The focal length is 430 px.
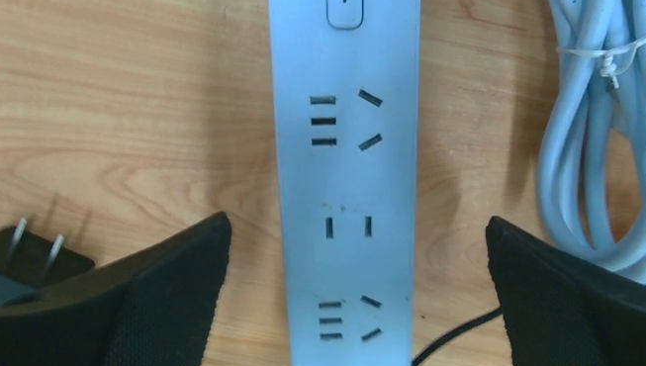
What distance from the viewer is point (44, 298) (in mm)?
81

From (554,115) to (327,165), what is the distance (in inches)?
2.98

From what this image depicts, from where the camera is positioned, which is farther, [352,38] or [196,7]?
[196,7]

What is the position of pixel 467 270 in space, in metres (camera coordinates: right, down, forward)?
(0.060, 0.036, 0.174)

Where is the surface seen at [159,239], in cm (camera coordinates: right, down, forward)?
(-6.3, 2.2, 17.2)

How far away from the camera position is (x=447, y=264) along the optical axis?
0.174 metres

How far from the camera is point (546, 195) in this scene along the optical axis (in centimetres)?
14.2

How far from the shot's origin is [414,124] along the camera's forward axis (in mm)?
129

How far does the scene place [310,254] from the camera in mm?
143

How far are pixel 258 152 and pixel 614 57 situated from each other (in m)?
0.121

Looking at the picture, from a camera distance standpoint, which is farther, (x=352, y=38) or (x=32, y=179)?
(x=32, y=179)

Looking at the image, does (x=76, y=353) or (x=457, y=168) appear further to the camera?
(x=457, y=168)

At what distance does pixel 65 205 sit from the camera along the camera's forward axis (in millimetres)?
169

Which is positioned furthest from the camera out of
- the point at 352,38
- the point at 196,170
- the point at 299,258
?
the point at 196,170

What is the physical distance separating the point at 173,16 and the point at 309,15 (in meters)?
0.055

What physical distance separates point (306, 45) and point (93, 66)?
3.17 inches

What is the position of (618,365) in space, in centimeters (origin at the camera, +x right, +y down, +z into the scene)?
(5.0, 3.1, 6.8)

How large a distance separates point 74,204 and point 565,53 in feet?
0.596

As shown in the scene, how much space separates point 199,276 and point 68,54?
93 millimetres

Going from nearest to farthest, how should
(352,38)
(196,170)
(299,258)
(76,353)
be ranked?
(76,353)
(352,38)
(299,258)
(196,170)

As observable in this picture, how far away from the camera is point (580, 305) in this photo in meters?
0.081

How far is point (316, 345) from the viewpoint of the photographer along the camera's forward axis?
0.153 m

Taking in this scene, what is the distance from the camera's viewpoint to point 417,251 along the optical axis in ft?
0.564
